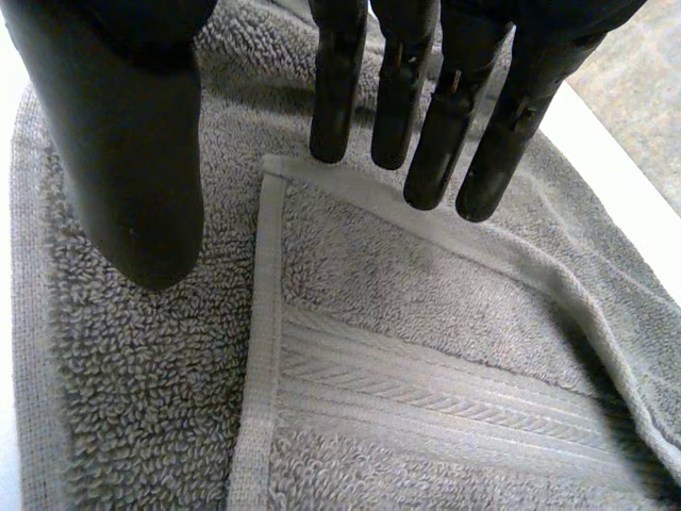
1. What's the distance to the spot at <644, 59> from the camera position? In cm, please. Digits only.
70.2
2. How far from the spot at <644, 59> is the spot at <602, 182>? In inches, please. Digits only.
13.1
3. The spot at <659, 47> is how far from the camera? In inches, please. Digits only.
27.0
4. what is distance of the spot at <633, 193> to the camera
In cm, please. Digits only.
58.1
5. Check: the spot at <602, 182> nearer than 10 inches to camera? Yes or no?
No.
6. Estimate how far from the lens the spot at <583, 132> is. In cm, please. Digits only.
65.2
